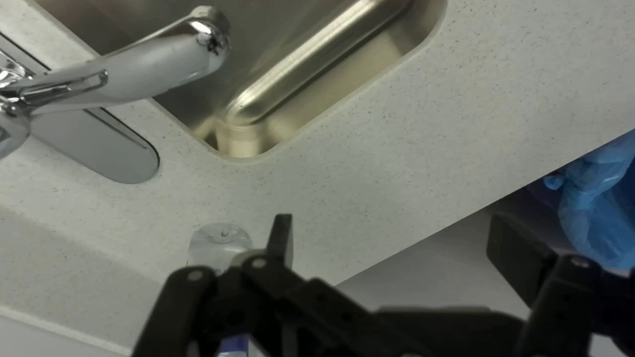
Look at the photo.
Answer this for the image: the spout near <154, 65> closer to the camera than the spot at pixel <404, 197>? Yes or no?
Yes
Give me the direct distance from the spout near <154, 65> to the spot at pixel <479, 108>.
The actual distance between the spout near <154, 65> and the spot at pixel <479, 108> is close to 32.3 cm.
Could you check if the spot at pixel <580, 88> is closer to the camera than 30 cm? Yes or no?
No
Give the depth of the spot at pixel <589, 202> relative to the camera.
From the lens, the spot at pixel <589, 202> is about 54.9 cm away.
